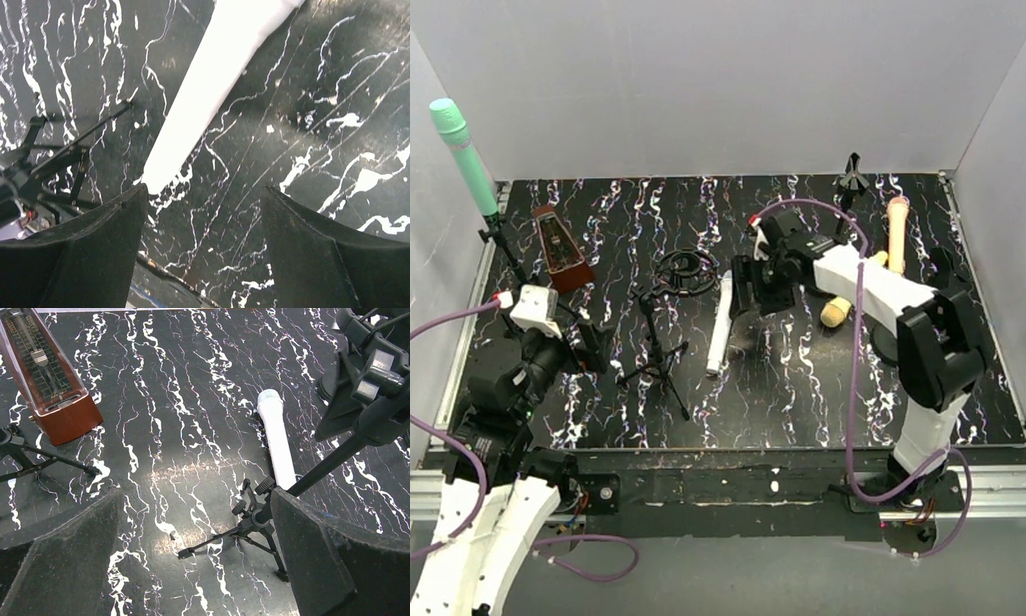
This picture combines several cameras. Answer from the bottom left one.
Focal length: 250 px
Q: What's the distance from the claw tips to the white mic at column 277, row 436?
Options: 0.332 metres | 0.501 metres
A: 0.332 metres
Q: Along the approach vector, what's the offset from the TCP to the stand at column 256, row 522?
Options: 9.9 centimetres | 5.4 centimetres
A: 5.4 centimetres
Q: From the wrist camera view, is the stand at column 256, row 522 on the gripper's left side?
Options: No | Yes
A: No
